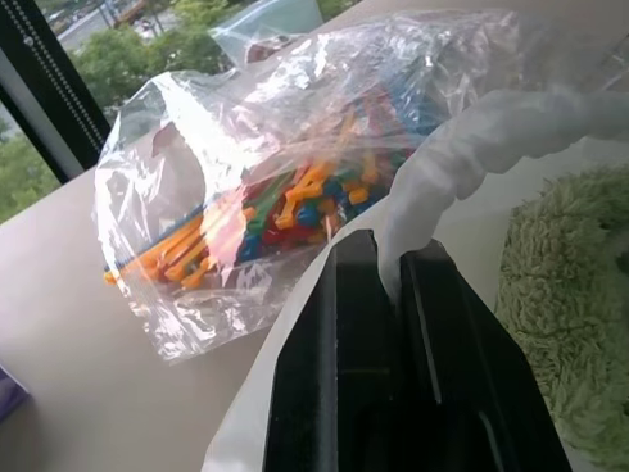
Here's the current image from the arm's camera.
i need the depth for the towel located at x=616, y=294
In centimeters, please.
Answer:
9.6 cm
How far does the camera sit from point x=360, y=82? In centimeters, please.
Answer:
37.2 cm
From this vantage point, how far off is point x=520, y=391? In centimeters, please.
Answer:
6.1 cm
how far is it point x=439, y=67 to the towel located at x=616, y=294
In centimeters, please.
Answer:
30.8 cm
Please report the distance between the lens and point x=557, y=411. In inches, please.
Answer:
3.7 in
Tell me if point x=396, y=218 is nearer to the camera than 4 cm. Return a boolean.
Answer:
false
